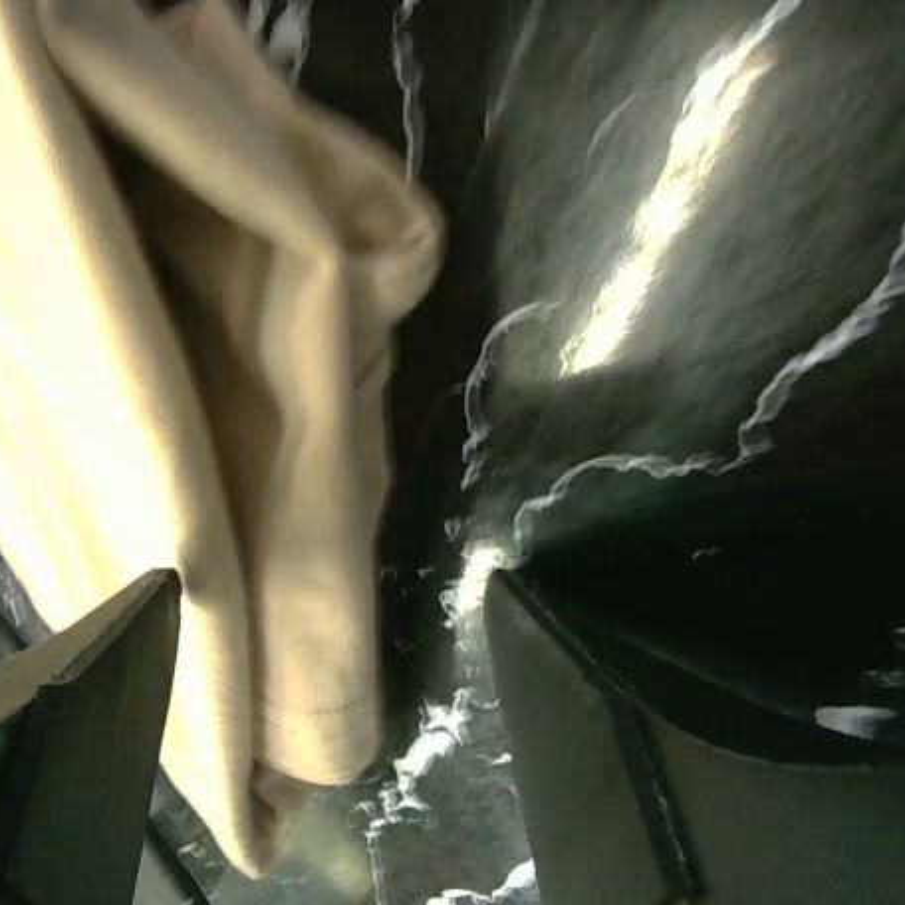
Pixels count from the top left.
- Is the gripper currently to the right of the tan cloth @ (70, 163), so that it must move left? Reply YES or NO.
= YES
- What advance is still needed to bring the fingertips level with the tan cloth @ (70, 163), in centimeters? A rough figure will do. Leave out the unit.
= 3
